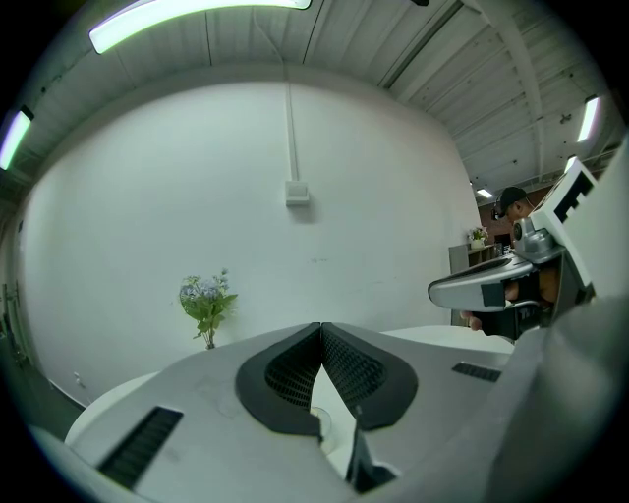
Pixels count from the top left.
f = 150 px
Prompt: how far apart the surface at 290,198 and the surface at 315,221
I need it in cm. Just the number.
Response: 12.9

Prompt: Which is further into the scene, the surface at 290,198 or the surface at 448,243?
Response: surface at 448,243

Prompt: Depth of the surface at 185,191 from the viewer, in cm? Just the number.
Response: 43.0

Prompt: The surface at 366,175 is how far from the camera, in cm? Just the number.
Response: 65.2

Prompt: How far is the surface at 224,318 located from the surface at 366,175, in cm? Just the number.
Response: 83.0

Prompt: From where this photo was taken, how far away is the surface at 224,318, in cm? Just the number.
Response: 41.0

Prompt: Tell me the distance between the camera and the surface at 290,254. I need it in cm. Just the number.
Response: 52.4

